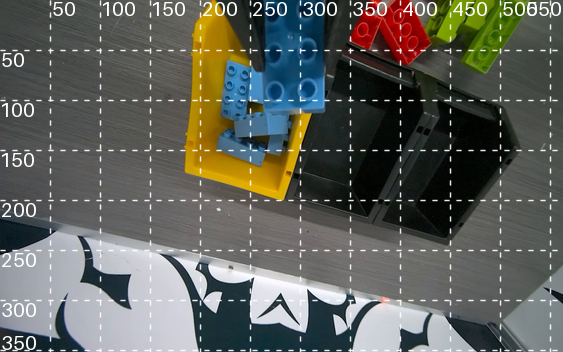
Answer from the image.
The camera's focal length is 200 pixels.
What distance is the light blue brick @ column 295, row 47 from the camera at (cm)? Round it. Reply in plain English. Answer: 8 cm or so.
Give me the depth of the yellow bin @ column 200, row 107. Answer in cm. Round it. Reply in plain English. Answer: Its depth is about 20 cm.
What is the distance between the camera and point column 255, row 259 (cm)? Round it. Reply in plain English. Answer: 41 cm or so.
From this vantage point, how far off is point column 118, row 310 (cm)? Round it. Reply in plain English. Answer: It's 30 cm away.
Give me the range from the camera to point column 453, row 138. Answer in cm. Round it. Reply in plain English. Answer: I'd estimate 30 cm.
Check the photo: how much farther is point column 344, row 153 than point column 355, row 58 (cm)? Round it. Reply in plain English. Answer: Close to 9 cm.
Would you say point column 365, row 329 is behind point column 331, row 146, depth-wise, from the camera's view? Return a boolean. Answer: True
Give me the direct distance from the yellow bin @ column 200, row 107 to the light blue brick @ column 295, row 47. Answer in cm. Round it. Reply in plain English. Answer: Roughly 15 cm in a straight line.
